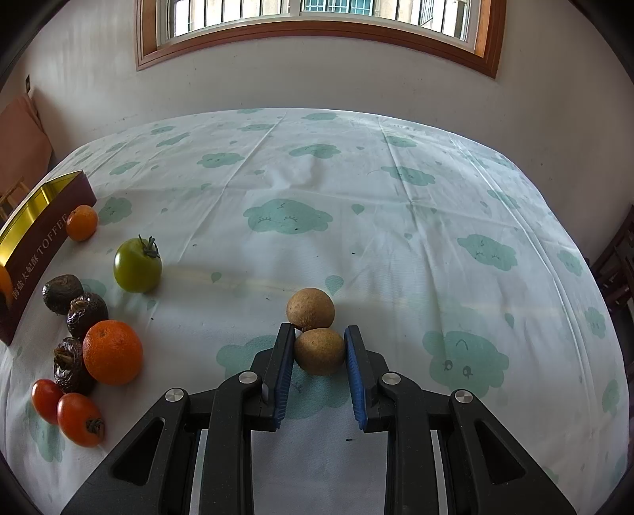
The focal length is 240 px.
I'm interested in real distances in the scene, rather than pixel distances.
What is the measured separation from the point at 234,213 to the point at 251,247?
0.046m

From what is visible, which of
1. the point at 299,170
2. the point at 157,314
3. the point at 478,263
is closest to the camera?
the point at 157,314

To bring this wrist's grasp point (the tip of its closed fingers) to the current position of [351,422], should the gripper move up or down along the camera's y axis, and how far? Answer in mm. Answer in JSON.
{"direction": "down", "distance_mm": 38}

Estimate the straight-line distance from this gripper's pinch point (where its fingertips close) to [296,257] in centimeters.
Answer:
5.9

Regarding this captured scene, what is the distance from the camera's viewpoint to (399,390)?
7.1 centimetres

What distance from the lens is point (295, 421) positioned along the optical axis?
0.099 m

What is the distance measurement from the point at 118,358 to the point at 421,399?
135 millimetres

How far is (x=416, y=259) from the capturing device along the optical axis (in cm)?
17.1

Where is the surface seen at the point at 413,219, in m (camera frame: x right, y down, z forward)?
(0.085, -0.044, 0.203)

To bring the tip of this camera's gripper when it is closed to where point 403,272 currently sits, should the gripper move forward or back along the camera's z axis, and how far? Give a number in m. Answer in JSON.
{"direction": "forward", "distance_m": 0.033}

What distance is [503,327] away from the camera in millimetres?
134

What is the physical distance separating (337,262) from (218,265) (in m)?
0.081

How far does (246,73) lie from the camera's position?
693mm

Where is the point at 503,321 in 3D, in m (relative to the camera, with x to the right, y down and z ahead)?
(0.136, 0.039, 0.137)

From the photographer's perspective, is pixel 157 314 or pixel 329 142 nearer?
pixel 157 314

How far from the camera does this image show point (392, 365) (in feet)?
0.393

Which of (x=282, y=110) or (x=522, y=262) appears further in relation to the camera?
(x=282, y=110)

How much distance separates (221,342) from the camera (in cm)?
12.3

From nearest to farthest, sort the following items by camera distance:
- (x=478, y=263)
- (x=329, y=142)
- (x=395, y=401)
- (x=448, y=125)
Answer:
(x=395, y=401)
(x=478, y=263)
(x=329, y=142)
(x=448, y=125)

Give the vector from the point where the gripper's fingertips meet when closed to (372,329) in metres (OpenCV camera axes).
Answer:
(0.030, -0.002, 0.004)

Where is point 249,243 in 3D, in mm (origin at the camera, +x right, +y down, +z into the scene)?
(-50, -19, 173)

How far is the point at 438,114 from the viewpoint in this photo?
27.48 inches

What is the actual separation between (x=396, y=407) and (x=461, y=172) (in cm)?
34.7

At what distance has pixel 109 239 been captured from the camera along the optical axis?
17.2 centimetres

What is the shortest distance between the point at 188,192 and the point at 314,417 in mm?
230

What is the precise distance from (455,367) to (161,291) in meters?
0.193
